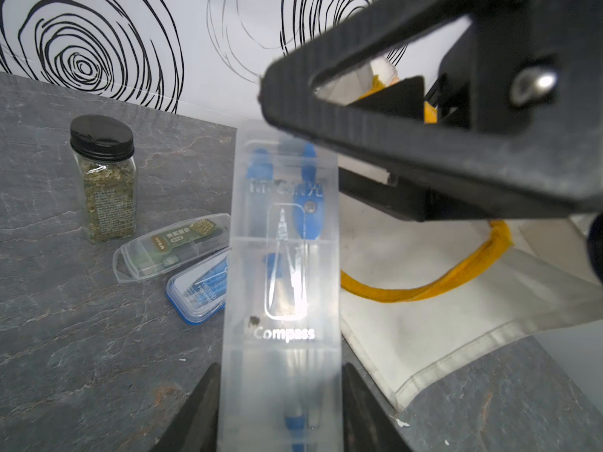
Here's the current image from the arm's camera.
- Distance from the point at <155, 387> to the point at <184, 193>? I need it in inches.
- Looks like 9 inches.
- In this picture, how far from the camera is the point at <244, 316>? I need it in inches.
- Maybe 3 inches.
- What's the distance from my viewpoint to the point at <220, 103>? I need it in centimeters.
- Close to 52 centimeters.
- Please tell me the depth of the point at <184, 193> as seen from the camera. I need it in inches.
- It's 13 inches away.
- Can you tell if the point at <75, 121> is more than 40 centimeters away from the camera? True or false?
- false
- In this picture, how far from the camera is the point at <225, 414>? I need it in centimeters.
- Roughly 7 centimeters.
